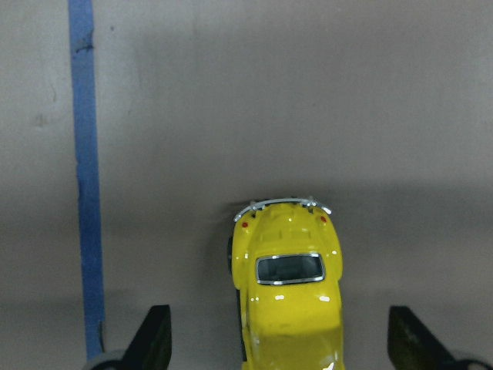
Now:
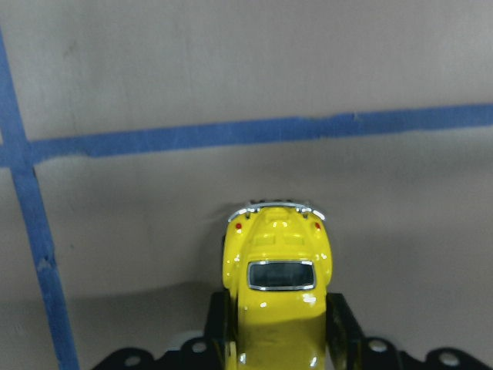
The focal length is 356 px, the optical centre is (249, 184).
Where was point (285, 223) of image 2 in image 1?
moved
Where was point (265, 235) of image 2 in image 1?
moved
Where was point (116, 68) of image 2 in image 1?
out of view
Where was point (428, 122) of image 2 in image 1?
out of view
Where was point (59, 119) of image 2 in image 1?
out of view
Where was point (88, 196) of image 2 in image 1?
out of view
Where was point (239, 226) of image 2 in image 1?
moved
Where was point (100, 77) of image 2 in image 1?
out of view
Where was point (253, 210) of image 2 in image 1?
moved
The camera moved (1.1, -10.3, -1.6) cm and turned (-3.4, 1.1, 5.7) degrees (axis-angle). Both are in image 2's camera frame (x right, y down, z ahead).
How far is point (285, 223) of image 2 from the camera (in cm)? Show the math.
Same point in image 1: it moved, so can't triangulate
Depth by eye ~ 14.7 cm
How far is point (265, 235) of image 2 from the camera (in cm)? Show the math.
Same point in image 1: it moved, so can't triangulate
Depth by eye ~ 14.4 cm
